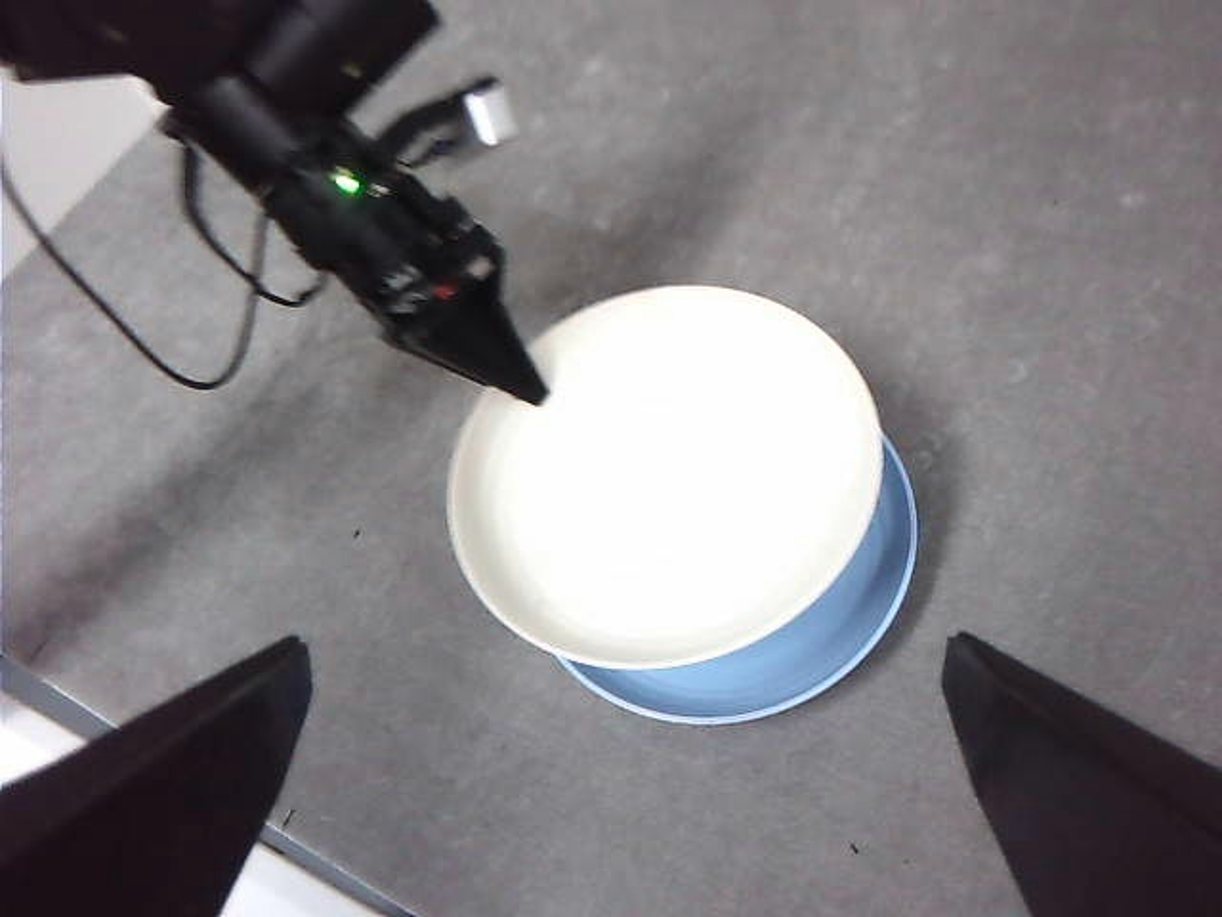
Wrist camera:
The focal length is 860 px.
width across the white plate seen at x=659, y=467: 195 millimeters
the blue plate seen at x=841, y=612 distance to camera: 409 millimeters
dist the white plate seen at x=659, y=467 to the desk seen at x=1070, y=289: 254 millimeters
